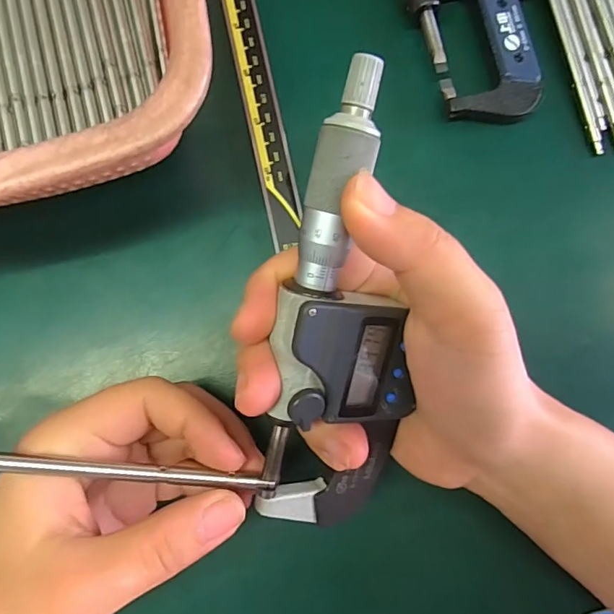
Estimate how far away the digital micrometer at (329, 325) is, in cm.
15.3
